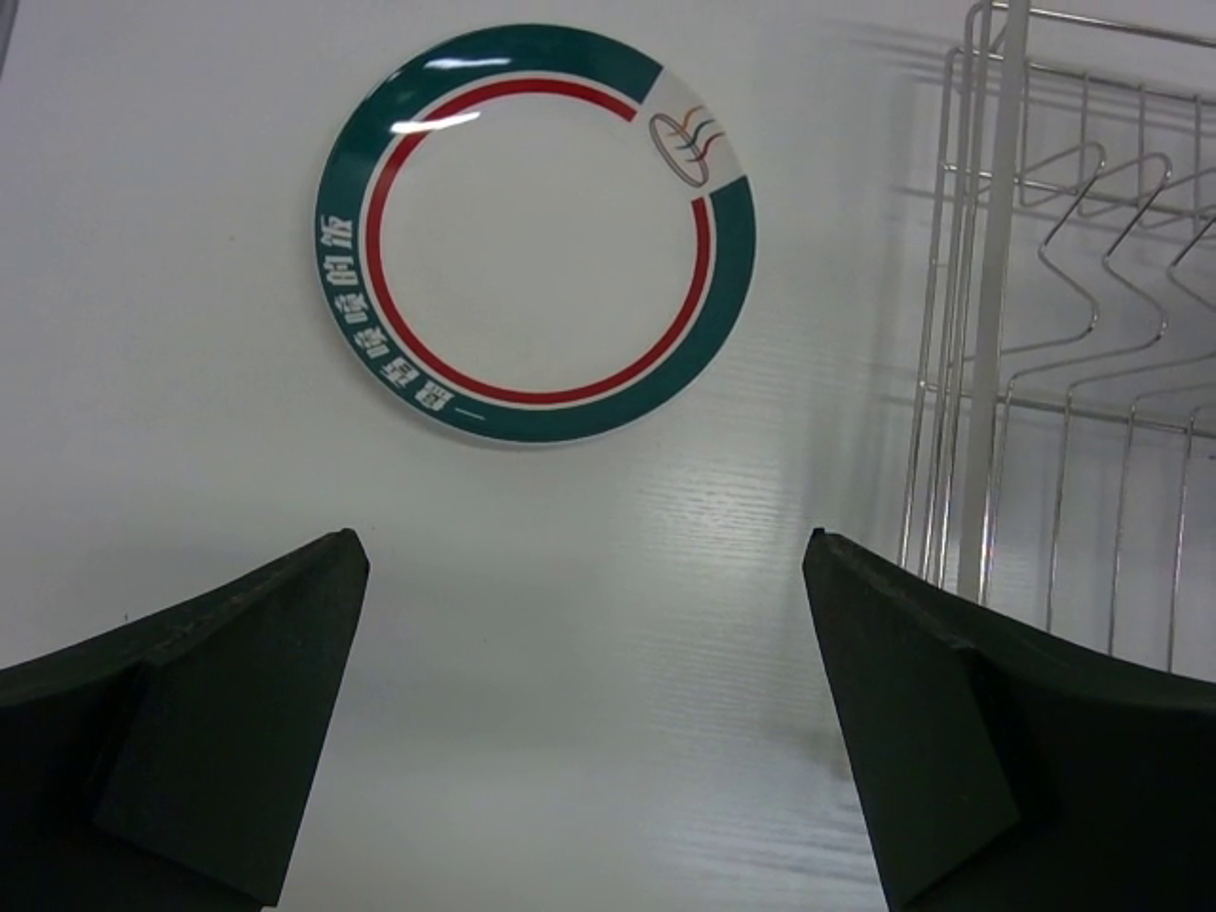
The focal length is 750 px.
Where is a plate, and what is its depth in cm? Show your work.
Pixel: (534, 227)
Edge pixels: (384, 83), (685, 384)
Span in the image = sqrt((685 - 384)**2 + (384 - 83)**2) = 426 px
Real span ~ 19.7 cm
Distance from the camera = focal length * real span / span in the image = 750 * 19.7 / 426 = 34.7 cm
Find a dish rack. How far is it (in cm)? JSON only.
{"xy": [1061, 493], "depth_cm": 35.8}
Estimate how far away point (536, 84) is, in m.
0.354
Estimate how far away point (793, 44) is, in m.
0.375
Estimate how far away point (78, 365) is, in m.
0.331
